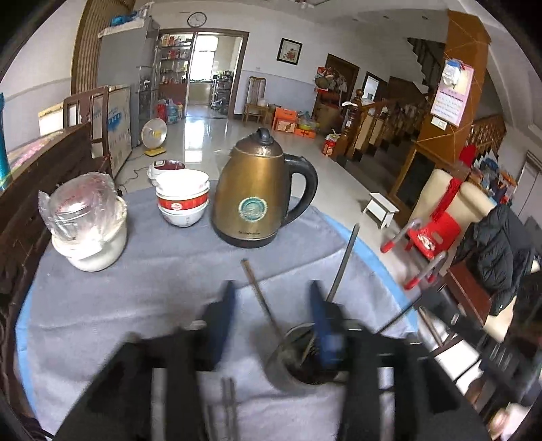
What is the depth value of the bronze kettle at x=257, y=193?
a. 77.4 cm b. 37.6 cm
b

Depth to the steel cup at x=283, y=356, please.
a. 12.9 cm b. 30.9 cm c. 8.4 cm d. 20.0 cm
d

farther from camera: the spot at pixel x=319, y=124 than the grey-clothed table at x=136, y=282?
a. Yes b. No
a

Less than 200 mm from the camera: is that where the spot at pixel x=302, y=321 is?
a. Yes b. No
b

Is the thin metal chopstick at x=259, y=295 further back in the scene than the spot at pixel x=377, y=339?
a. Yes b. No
a

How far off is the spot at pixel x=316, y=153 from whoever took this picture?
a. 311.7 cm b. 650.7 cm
a

